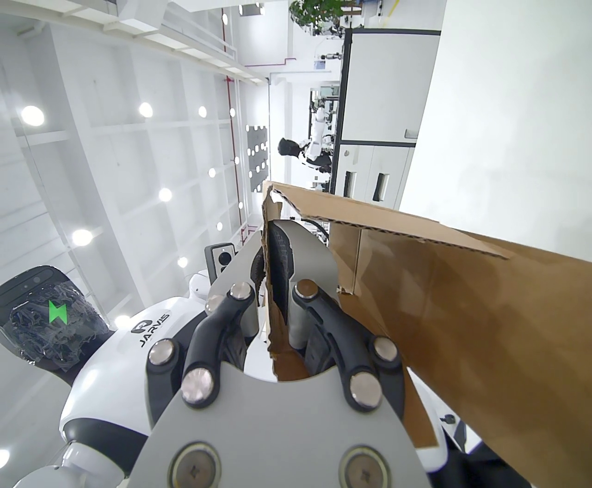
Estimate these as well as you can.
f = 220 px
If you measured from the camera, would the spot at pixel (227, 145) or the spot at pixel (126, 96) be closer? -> spot at pixel (126, 96)
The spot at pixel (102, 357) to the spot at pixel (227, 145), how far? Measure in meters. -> 7.30
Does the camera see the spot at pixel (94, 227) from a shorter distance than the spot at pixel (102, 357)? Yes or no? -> No
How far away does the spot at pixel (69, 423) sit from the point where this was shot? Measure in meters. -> 0.28
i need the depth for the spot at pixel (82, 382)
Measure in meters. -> 0.32
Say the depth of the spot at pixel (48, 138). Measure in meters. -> 2.58
